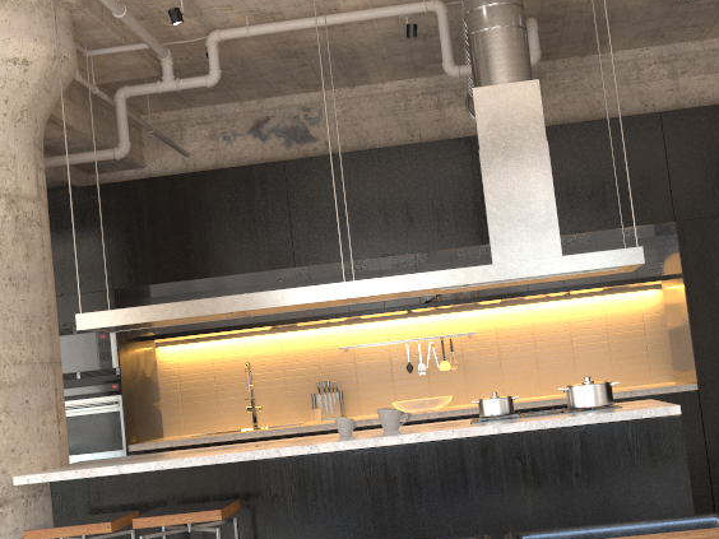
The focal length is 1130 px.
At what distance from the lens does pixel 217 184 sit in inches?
350

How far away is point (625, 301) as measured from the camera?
9448 mm

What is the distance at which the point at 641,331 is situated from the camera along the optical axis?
941 centimetres

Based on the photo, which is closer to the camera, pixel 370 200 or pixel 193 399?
pixel 370 200

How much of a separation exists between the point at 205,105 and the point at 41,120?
3.29 m

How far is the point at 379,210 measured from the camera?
8721mm

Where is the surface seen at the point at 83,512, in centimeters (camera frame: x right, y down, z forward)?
(-153, 136, 631)

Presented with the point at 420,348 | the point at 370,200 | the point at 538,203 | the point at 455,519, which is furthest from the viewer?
the point at 420,348

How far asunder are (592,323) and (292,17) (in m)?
3.65

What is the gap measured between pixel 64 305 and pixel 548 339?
3967 mm

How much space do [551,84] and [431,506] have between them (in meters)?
4.98

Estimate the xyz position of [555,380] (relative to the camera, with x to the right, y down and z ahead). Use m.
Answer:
(1.64, 0.93, 9.45)

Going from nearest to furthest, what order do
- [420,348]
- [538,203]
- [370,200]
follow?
[538,203] < [370,200] < [420,348]

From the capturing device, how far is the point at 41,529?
563cm

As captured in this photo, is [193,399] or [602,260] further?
[193,399]

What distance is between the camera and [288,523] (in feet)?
19.2

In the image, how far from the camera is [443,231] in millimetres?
8651

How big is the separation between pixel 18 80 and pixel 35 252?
979 mm

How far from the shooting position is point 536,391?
947 cm

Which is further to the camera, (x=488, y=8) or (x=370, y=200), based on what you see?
(x=370, y=200)

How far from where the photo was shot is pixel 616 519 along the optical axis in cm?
566

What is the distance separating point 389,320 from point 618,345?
1938mm

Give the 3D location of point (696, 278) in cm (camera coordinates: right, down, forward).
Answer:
(252, 7, 841)
